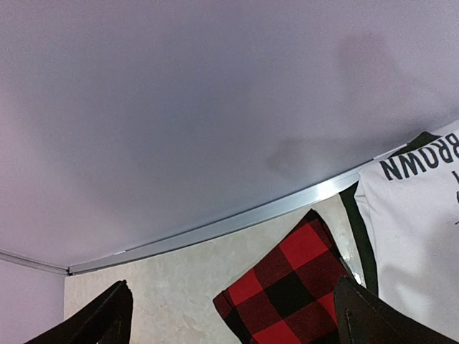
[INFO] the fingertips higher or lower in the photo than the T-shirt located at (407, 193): Lower.
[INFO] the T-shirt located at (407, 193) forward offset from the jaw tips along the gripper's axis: 78 mm.
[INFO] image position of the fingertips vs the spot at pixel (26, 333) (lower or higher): Higher.
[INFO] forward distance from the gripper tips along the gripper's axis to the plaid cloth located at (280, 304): 77 mm.
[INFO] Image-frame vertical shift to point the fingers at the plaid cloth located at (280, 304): Down.
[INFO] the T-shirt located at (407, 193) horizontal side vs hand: Right.
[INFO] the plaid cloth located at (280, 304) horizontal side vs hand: Right.
